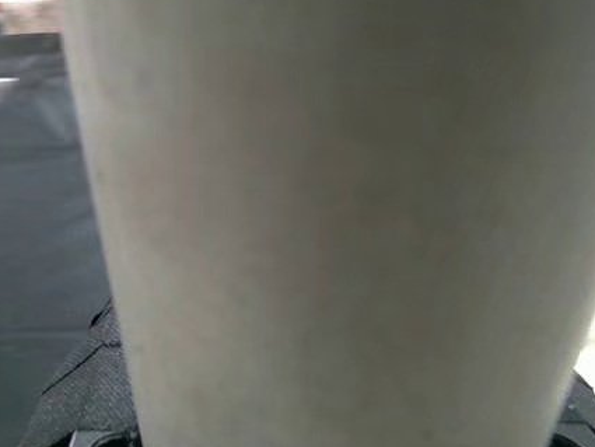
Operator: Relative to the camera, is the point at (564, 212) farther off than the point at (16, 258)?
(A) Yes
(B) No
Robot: B
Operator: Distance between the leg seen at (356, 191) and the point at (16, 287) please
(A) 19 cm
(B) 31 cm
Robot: B
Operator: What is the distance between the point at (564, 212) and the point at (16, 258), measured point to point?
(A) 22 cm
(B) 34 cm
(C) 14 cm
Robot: B
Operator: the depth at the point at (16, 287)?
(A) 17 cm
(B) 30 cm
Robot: B
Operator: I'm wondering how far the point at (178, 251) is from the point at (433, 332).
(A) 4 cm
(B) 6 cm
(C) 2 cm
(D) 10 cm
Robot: C
